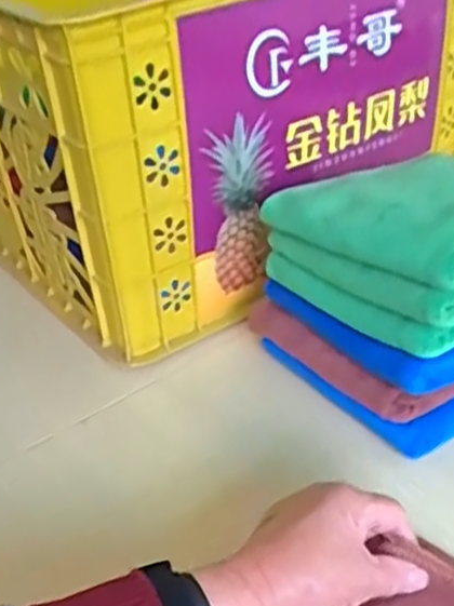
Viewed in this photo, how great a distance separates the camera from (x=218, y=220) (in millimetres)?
658

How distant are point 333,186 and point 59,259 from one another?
26.4cm

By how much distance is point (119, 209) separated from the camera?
1.970ft

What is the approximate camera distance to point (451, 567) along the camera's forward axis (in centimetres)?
44.1

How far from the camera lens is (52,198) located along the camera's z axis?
66.5 cm

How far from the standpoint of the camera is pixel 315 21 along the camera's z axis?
0.642 m

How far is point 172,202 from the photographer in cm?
62.1

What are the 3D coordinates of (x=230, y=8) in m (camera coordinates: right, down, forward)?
(0.003, -0.218, 0.590)

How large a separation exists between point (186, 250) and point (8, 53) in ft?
0.685

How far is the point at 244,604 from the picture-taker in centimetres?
36.3

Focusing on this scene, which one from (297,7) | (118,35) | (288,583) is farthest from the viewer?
(297,7)

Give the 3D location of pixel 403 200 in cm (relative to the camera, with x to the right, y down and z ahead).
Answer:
(11.5, -6.6, 50.8)

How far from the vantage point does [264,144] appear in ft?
2.151

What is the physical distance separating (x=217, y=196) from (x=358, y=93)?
0.560 ft

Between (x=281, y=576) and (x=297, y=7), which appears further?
(x=297, y=7)

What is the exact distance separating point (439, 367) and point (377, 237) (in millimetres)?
101

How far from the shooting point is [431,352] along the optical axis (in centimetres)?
50.9

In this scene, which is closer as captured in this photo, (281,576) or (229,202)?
(281,576)

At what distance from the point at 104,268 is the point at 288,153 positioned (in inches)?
7.41

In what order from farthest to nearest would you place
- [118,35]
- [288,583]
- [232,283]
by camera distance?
[232,283] > [118,35] > [288,583]

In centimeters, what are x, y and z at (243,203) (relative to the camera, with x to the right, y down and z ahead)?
(1.4, -8.4, 66.6)

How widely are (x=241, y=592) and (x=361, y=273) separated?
0.804ft

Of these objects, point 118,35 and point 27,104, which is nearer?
point 118,35
